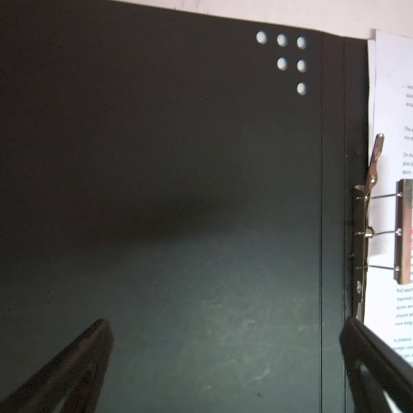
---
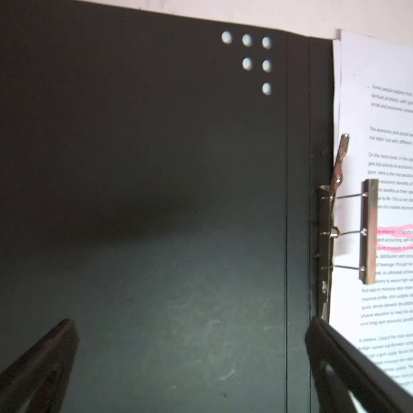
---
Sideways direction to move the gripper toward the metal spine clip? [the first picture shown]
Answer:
Right
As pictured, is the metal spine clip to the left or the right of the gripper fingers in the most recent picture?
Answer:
Right
